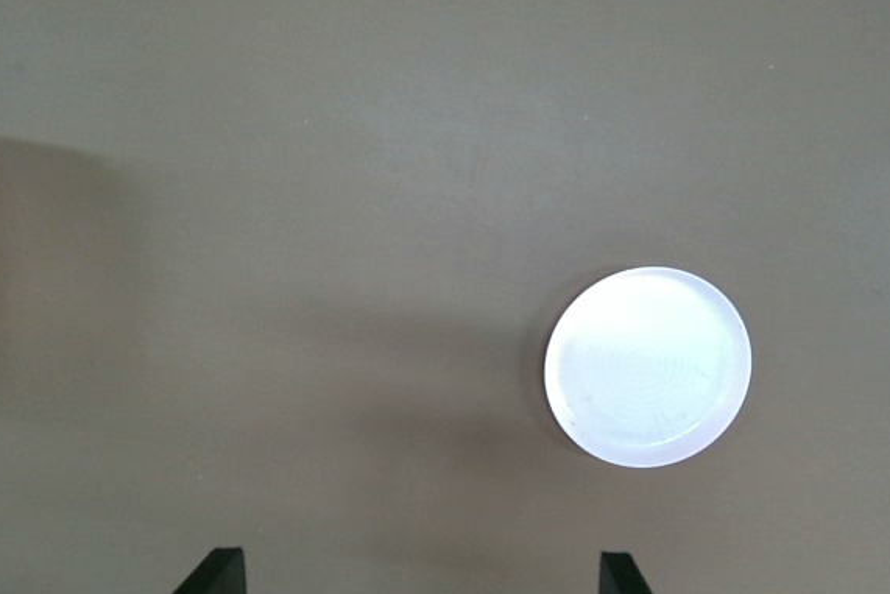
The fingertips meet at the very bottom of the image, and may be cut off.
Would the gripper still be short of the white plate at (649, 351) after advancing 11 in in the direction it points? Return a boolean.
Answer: true
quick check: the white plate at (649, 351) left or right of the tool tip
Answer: right
